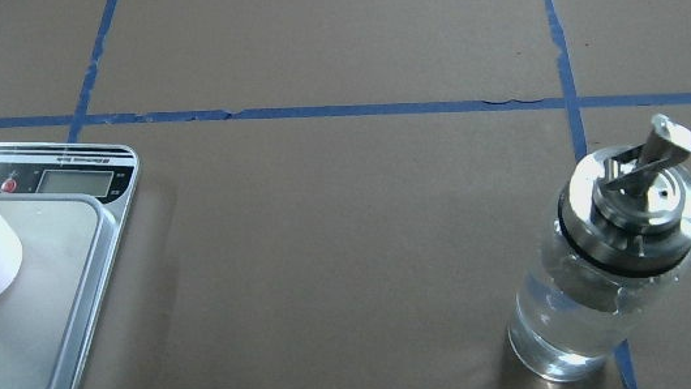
Prompt: i need the depth for the pourer cap at (634, 209)
In cm, please.
Response: 22.4 cm

Prompt: Does the pourer cap at (634, 209) have a width larger than 7 cm?
Response: no

